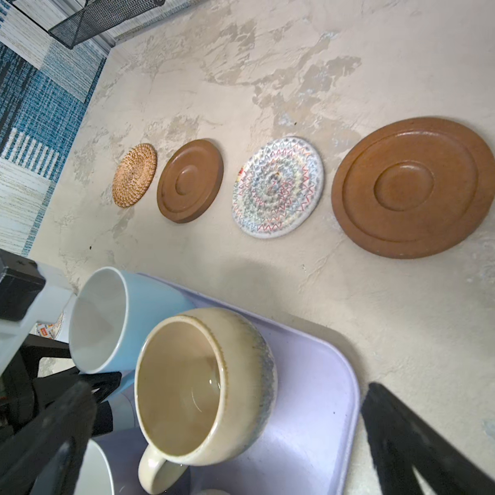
**Question:** so is the brown wooden coaster located at (416, 177) left of the tool tip or what
**Answer:** no

**Question:** Advance the TCP 10 cm along its approach direction: would it remain short of the brown wooden coaster located at (416, 177)?
**Answer:** yes

